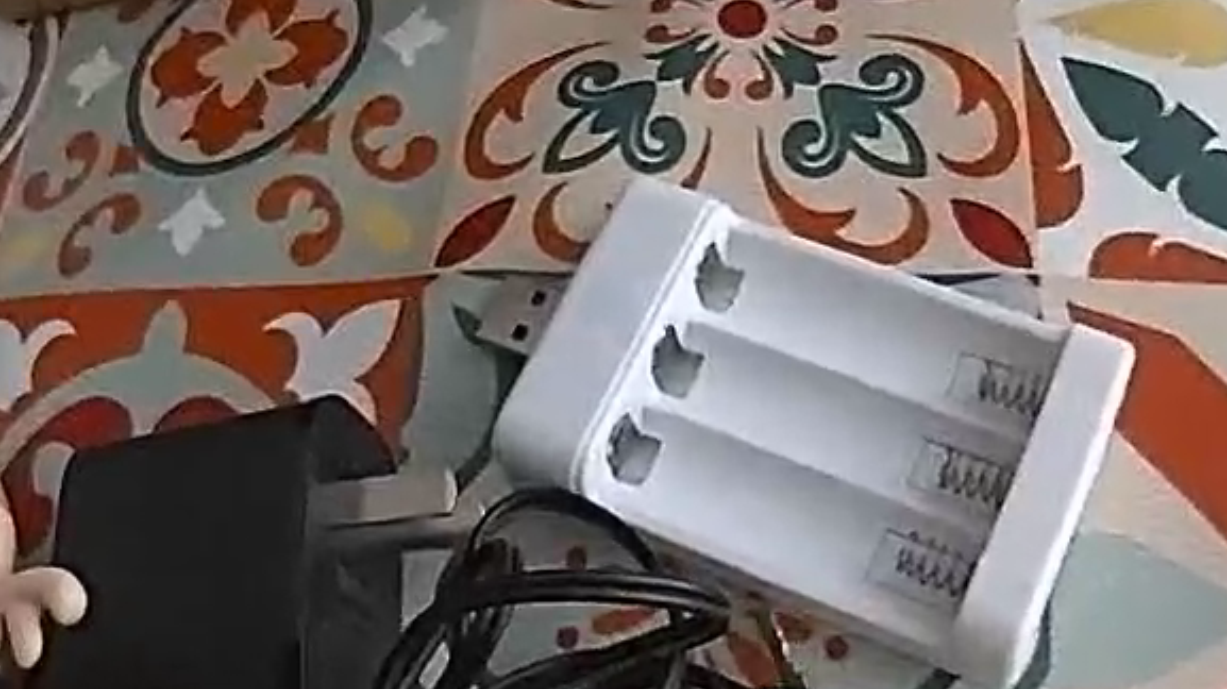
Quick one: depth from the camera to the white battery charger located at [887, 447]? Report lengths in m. 0.171 meters
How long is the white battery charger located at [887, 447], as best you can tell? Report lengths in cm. 7.3 centimeters
